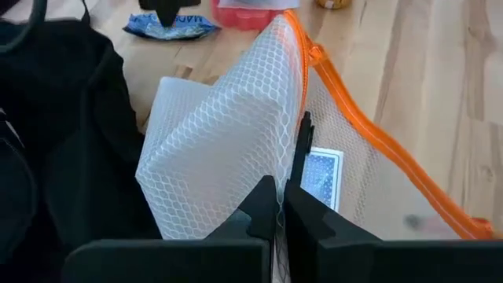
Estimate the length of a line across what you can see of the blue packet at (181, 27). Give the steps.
Actual span: about 12.7 cm
Endpoints: (127, 24), (214, 30)
Apparent span = sqrt((214 - 127)^2 + (30 - 24)^2) = 87 px
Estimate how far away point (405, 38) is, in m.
0.322
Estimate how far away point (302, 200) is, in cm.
8.0
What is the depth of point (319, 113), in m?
0.279
